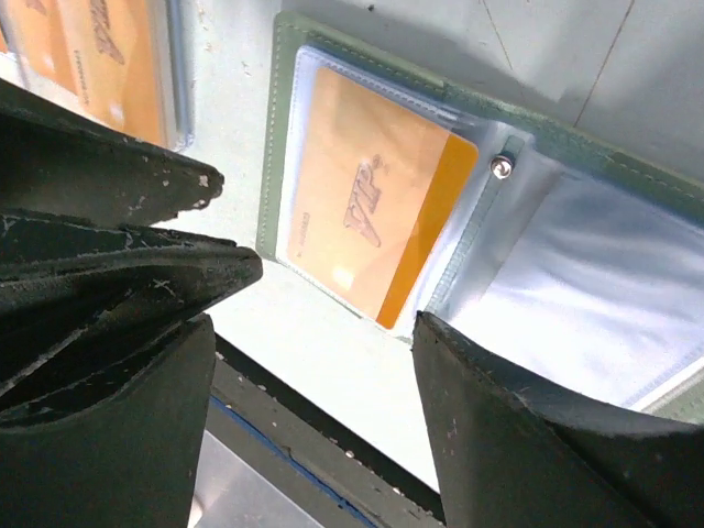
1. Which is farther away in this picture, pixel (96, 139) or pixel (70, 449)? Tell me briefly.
My answer is pixel (96, 139).
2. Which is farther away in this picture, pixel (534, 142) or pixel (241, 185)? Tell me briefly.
My answer is pixel (241, 185).
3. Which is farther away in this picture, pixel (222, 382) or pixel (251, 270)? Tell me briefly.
My answer is pixel (222, 382).
